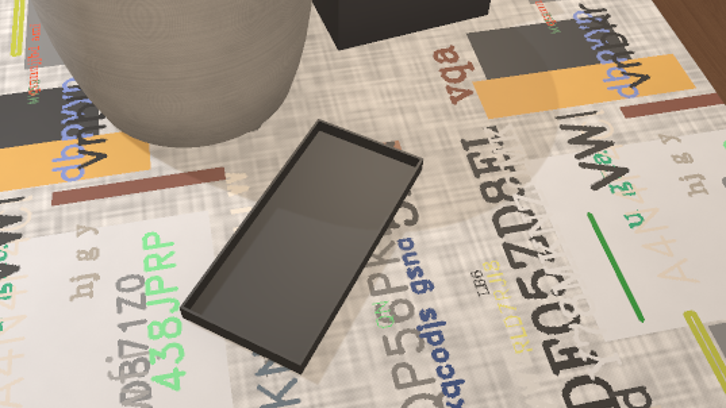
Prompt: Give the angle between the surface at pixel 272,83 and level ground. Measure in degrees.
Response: 79 deg

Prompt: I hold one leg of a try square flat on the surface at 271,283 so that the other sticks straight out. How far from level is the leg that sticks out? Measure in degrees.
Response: 90 deg

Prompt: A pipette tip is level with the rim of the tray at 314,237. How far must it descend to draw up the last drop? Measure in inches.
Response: 0.4 in

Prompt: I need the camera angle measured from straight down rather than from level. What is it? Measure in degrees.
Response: 38 deg

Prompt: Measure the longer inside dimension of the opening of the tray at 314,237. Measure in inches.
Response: 6.0 in

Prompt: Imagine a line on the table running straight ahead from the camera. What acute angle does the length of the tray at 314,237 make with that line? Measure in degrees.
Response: 24 deg

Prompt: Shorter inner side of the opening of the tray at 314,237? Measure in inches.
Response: 2.7 in

